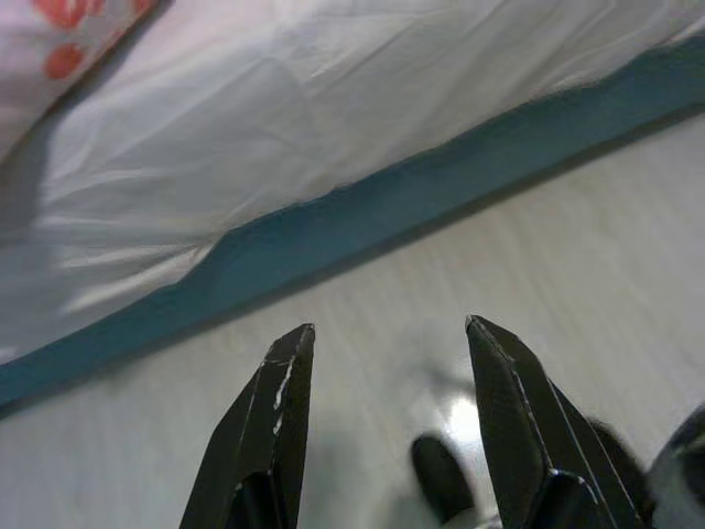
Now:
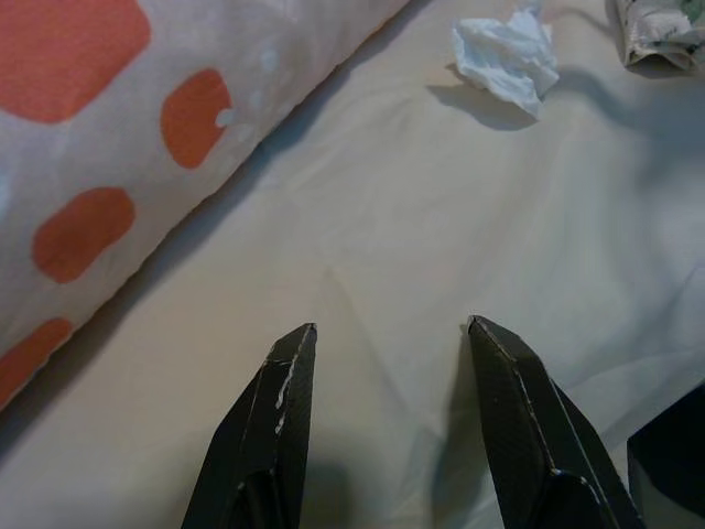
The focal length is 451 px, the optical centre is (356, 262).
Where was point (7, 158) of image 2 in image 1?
out of view
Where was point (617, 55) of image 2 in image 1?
out of view
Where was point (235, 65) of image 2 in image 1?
out of view
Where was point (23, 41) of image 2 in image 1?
out of view
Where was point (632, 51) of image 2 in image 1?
out of view
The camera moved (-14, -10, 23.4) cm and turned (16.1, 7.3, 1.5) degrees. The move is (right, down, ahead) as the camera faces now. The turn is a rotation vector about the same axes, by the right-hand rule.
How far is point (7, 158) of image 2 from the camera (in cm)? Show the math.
Match in image 1: out of view, so can't triangulate
Depth ≈ 7.7 cm
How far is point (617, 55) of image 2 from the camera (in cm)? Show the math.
Match in image 1: out of view, so can't triangulate
Depth ≈ 18.9 cm
